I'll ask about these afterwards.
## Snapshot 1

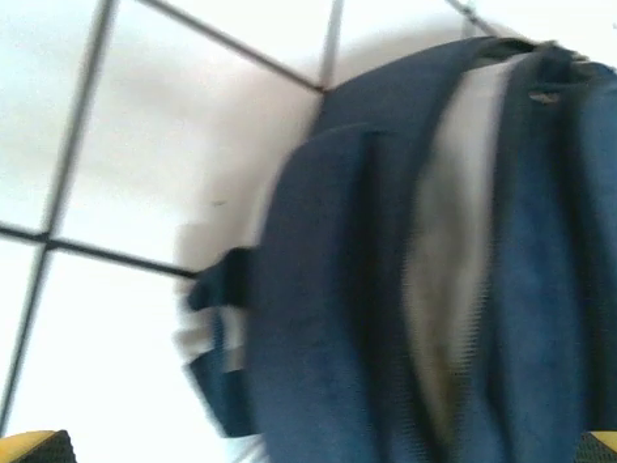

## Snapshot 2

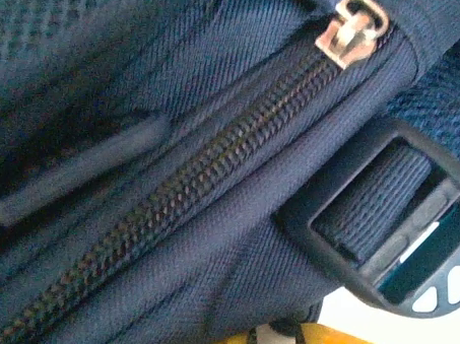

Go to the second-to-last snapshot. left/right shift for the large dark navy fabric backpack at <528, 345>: Right: 70 mm
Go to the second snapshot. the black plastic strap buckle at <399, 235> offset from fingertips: Right: 22 mm, then up: 33 mm, then back: 6 mm
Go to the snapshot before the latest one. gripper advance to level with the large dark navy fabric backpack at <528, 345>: 76 mm
